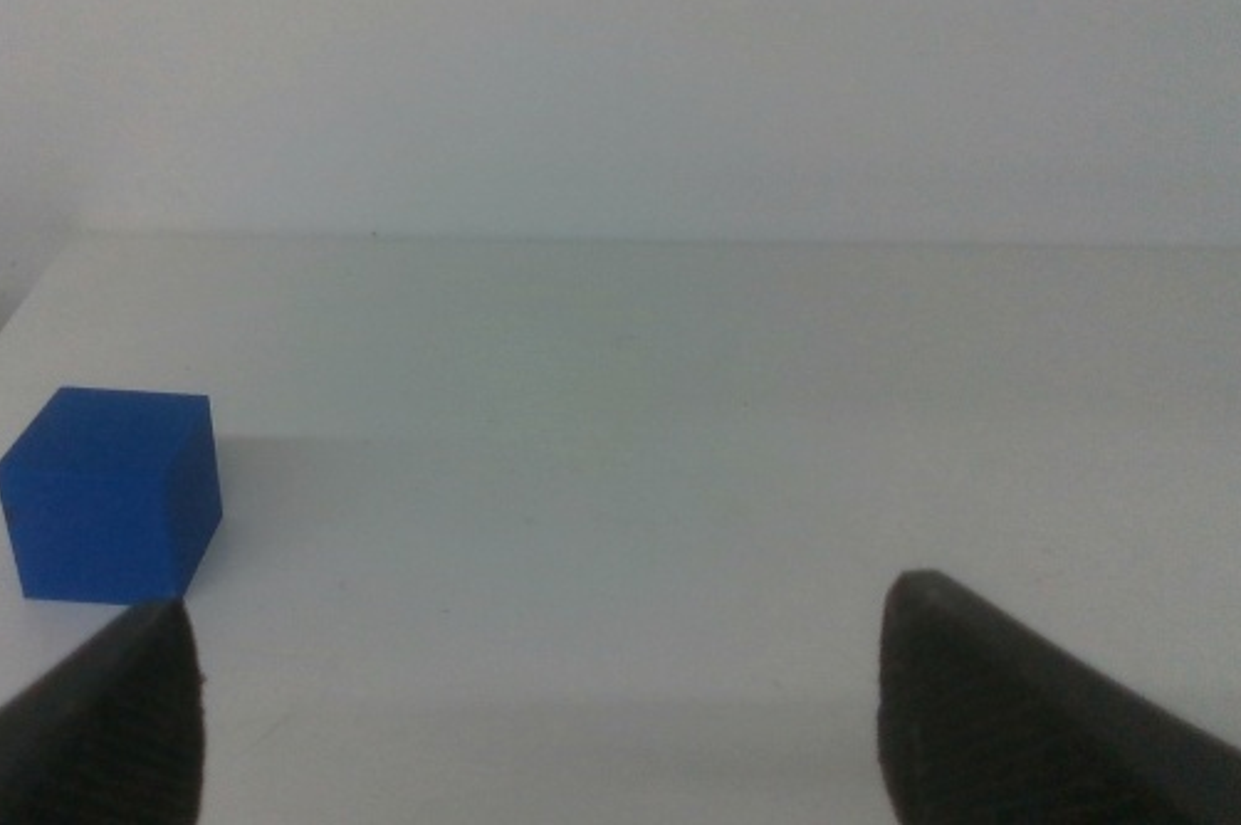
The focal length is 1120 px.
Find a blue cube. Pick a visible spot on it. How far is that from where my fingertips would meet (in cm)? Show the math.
Where the fingertips would meet: at (561, 654), depth ≈ 11.9 cm
Blue cube: at (105, 470), depth ≈ 34.1 cm
Ahead = object depth − fingertip depth = 34.1 − 11.9 = 22.2 cm
Right of the fingertips ≈ -13.2 cm
Down from the fingertips ≈ -0.3 cm
Distance = √(ahead² + right² + down²) = √(22.2² + (-13.2)² + (-0.3)²) = 25.8 cm
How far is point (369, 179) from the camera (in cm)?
61.9
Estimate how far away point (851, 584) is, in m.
0.378
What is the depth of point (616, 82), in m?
0.593
